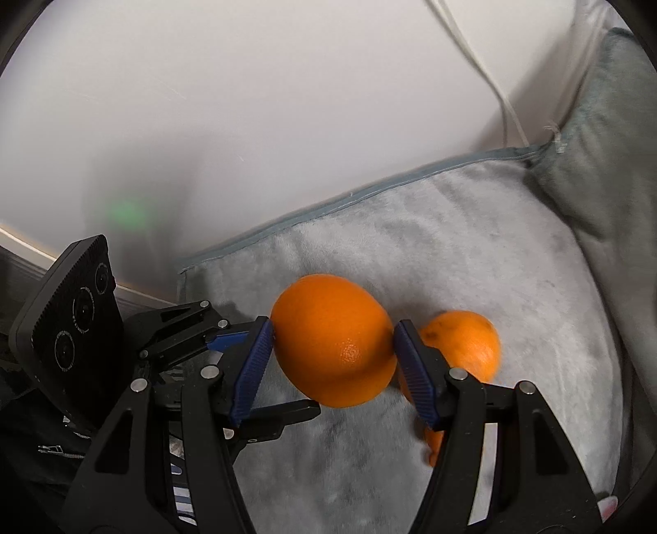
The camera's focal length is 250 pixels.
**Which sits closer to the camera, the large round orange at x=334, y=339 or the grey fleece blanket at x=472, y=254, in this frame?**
large round orange

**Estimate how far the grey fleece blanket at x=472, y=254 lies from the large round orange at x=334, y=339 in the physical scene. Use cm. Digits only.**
15.1

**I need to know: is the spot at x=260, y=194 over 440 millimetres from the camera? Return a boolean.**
false

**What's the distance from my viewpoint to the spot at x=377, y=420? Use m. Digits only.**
0.164

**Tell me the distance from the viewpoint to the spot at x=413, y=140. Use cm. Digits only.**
20.1

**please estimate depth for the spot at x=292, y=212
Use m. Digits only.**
0.255

